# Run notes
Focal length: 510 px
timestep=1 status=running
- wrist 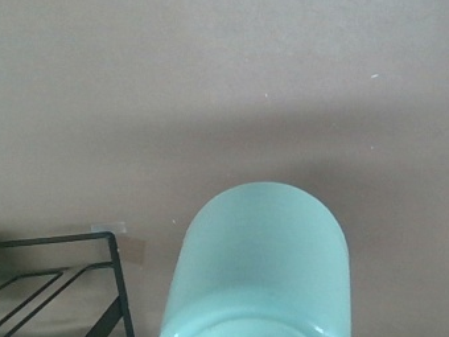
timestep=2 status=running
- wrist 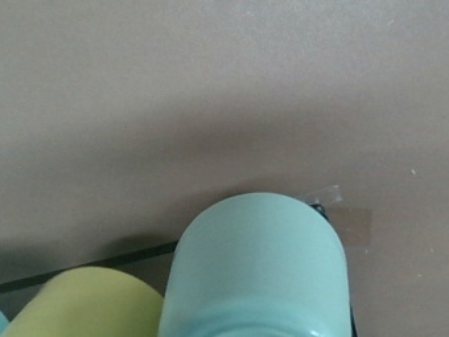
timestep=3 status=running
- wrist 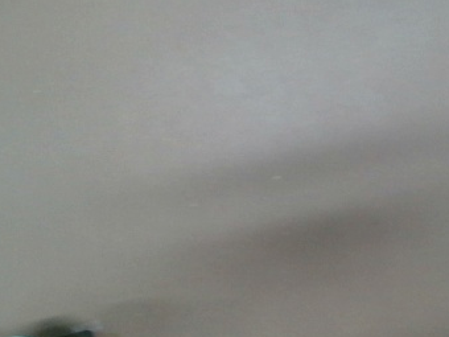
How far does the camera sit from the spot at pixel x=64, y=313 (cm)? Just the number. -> 56.8
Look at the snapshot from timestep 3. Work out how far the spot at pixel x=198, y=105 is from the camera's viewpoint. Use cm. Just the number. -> 52.0
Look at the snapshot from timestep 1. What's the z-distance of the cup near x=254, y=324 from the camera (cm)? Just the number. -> 13.6
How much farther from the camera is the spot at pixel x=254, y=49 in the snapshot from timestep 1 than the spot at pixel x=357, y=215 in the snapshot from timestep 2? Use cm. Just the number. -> 12.2
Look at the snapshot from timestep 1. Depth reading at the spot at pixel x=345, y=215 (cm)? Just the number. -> 43.1
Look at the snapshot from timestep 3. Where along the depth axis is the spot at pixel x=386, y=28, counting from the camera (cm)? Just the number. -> 48.5
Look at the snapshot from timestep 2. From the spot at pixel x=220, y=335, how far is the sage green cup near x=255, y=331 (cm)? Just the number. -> 0.9
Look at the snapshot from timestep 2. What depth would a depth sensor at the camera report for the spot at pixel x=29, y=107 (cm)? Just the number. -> 29.1
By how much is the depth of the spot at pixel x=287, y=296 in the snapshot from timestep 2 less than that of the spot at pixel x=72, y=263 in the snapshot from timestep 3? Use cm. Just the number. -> 41.9
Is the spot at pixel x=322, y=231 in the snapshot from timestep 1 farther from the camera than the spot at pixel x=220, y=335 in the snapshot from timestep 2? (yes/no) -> Yes.
